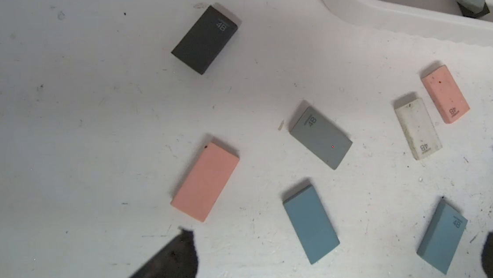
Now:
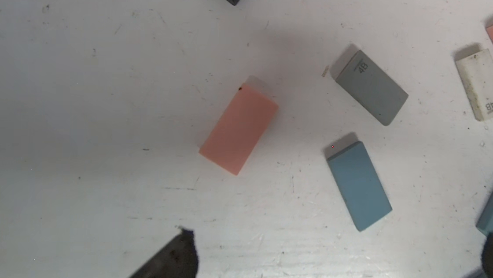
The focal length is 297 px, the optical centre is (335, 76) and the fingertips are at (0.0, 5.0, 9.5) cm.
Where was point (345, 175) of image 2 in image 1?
[298, 215]
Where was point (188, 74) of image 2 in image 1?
[162, 136]
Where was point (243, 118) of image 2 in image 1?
[209, 171]
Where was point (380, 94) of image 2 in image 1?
[327, 143]
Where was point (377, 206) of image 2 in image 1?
[327, 240]
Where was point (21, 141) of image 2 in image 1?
[15, 204]
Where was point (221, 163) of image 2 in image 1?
[189, 212]
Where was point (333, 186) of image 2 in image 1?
[289, 225]
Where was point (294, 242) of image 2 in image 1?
[255, 277]
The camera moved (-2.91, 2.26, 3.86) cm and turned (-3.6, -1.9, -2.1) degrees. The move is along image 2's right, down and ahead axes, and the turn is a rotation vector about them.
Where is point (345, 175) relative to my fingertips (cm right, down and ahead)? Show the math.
Same point in image 1: (298, 215)
Lens distortion: small
With the camera's turn undone = (298, 215) rotated by (3.6, 1.9, 2.1) degrees = (304, 191)
Disparity in x = 304 - 345 = -41 px
Pixels from centre = 304 - 335 = -31 px
Depth = (focal length × move right - pixels from centre × move ahead) / disparity = (297 × (-2.91) - (-31) × 3.86) / (-41) = (-864.27 - (-119.66)) / (-41) = -744.61 / (-41) = 18.2 cm
Right of the camera ≈ 0.6 cm
Down from the camera ≈ 5.6 cm
Offset = (right, down, depth) - fingertips = (0.6, 5.6, 18.2) - (0.0, 5.0, 9.5) = (0.6, 0.6, 8.7) cm
Is that point where the fingertips would close? no
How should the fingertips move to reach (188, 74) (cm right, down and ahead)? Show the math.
Same point in image 1: (162, 136)
Lens distortion: small, but non-square pixels can throw off triangulation
Estimated depth ≈ 17.7 cm
Right of the camera = (x - centre x) × depth / focal length = (188 - 335) × 17.7 / 297 = -8.8 cm
Down from the camera = (y - centre y) × depth / focal length = (74 - 76) × 17.7 / 297 = -0.1 cm
Offset = (right, down, depth) - fingertips = (-8.8, -0.1, 17.7) - (0.0, 5.0, 9.5) = (-8.8, -5.1, 8.2) cm
Is that point where the fingertips would close? no
